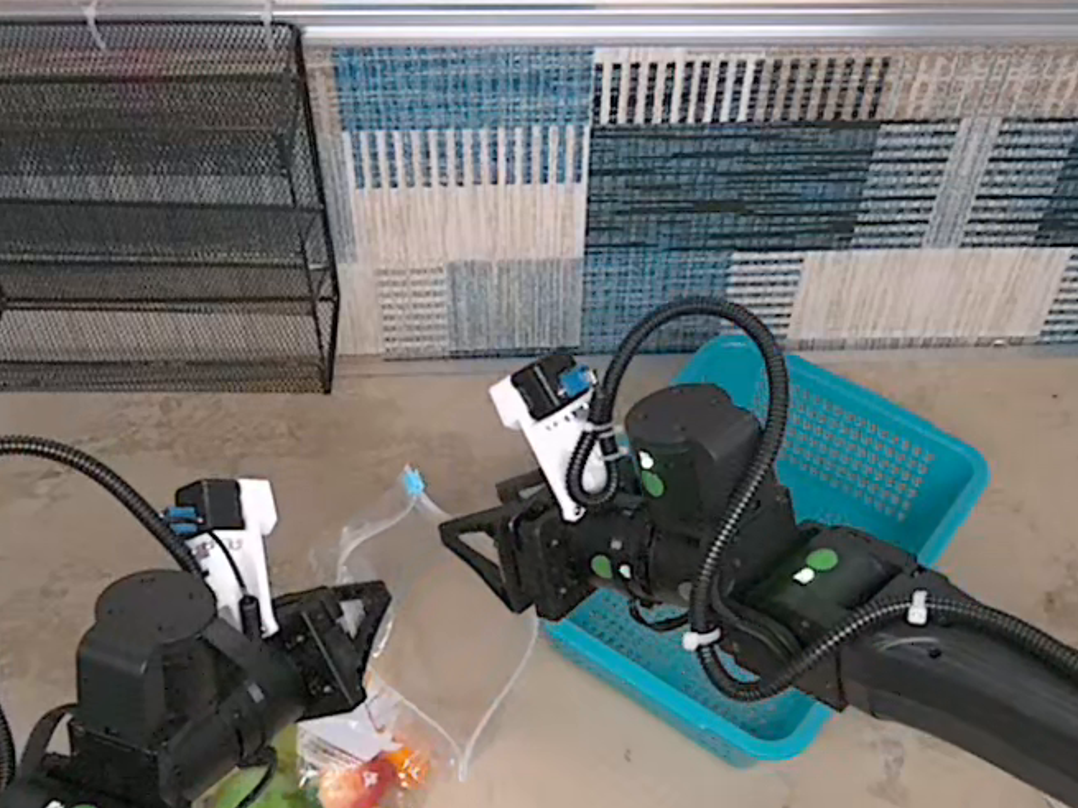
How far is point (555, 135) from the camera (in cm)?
107.5
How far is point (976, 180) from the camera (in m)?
1.120
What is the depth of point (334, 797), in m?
0.848
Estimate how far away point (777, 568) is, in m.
0.626
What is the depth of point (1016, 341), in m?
1.266
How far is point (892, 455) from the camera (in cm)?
105.9
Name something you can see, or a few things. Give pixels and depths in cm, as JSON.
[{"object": "black wire mesh shelf", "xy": [94, 206], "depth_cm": 112.4}]
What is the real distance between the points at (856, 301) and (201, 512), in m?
0.772
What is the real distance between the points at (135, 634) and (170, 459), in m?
0.607
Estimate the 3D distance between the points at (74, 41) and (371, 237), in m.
0.311
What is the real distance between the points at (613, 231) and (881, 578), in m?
0.622
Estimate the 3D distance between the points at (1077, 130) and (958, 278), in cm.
17.5
